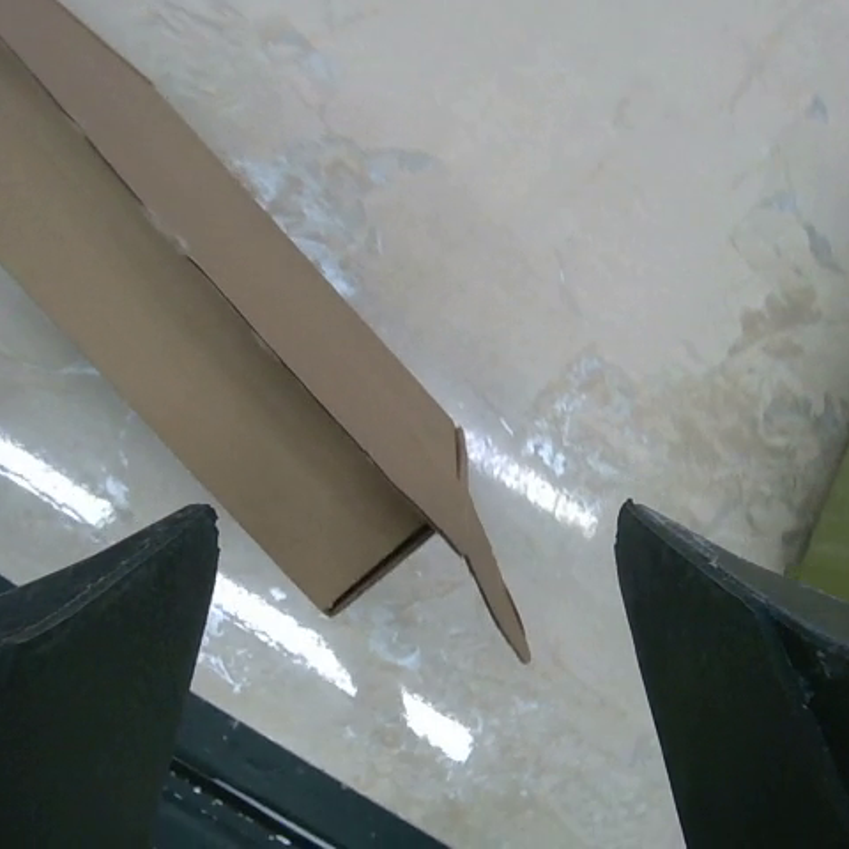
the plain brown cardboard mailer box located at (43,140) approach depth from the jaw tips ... 13 centimetres
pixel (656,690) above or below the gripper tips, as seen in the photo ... below
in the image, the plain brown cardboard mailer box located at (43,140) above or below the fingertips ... above
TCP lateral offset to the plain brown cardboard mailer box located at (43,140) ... 12 centimetres left
